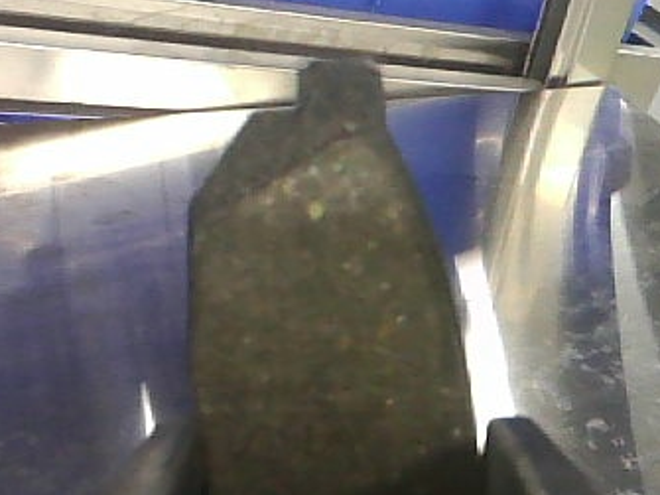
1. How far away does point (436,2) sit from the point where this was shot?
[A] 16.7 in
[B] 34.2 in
B
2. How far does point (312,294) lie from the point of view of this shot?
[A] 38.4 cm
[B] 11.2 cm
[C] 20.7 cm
B
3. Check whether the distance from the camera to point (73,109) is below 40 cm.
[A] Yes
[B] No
B
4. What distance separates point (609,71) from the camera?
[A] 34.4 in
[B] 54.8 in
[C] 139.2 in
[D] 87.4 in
A
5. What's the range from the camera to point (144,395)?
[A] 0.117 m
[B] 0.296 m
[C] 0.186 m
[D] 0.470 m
D
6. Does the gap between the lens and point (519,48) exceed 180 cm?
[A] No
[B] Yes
A
